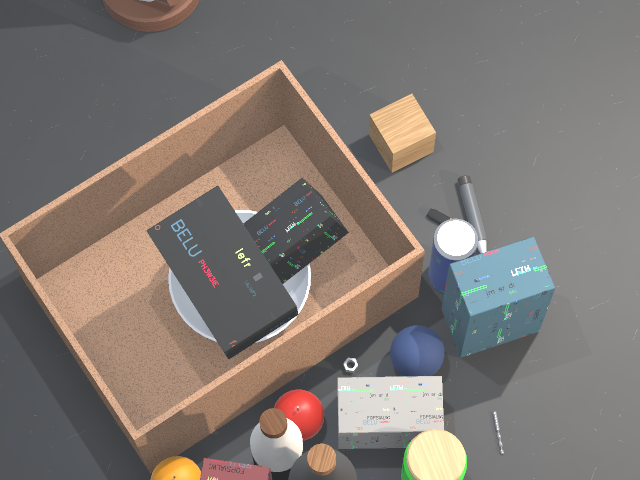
Q1. What's the camera depth reading for the box located at (x=387, y=410)? I need it in feet.
A1. 6.5

Q2. What distance separates pixel (x=124, y=385) from the camera? I need it in feet.
A2. 6.8

Q3. Camera distance of the marker located at (x=472, y=210)? I need it in feet.
A3. 7.0

